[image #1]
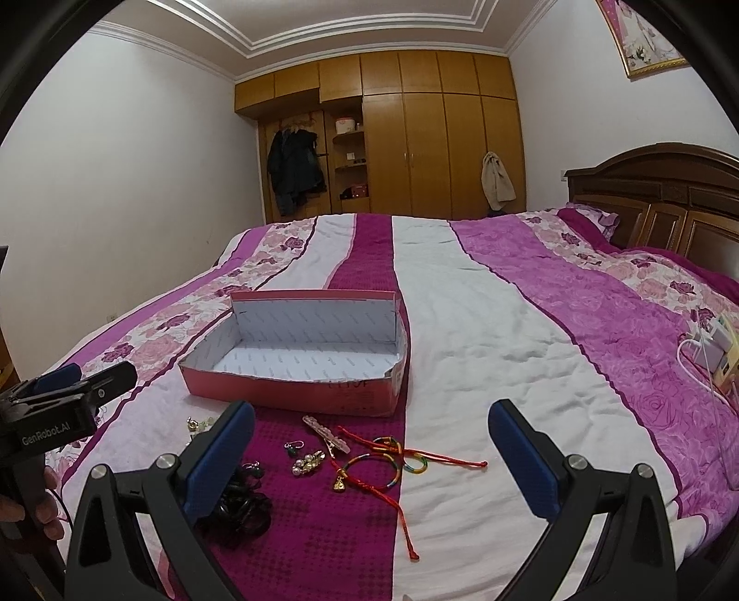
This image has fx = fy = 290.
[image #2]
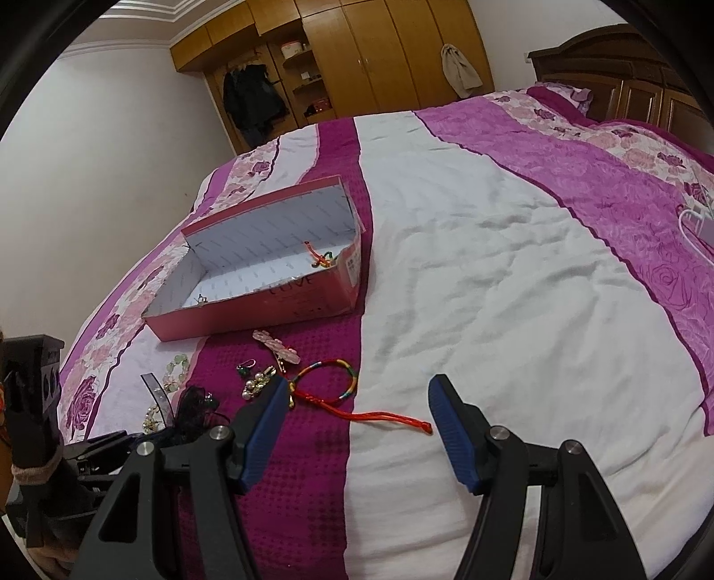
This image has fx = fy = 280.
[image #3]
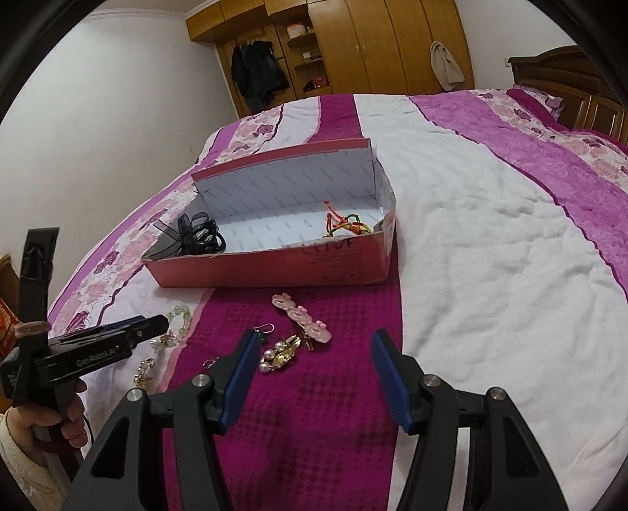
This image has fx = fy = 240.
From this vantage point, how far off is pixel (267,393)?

about 139 mm

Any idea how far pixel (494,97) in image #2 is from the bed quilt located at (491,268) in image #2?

about 1335 mm

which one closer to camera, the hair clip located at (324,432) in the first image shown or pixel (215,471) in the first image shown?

pixel (215,471) in the first image shown

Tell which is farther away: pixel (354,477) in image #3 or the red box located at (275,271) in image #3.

the red box located at (275,271) in image #3

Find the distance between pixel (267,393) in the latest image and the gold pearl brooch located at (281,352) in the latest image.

about 31 mm

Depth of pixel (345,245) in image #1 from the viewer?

about 1169 mm

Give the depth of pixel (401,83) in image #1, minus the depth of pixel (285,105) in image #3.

952 mm

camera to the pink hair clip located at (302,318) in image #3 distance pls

about 171 mm

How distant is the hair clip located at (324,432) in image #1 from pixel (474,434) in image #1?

about 141 mm

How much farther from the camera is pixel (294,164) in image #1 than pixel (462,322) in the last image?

2628 mm

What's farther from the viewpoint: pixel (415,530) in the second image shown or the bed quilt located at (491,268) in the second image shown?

the bed quilt located at (491,268) in the second image shown

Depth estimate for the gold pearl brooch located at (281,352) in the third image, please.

about 160 mm

